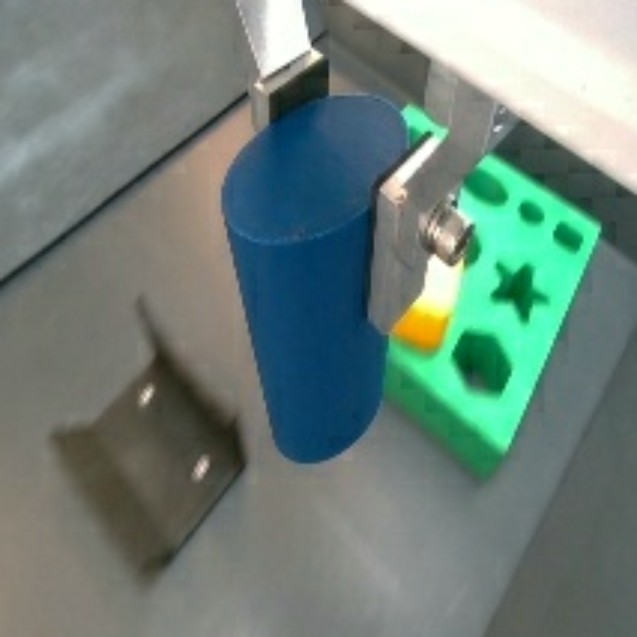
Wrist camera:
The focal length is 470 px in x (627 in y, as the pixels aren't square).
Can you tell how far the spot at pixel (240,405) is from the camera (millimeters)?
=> Approximately 431 millimeters.
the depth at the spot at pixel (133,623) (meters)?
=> Depth: 0.35 meters.
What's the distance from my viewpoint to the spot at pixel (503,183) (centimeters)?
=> Roughly 49 centimeters.
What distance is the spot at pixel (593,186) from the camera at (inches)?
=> The spot at pixel (593,186) sits about 20 inches away.
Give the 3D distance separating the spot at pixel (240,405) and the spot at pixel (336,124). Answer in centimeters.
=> Best guess: 32 centimeters.
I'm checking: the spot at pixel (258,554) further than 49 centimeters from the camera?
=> No
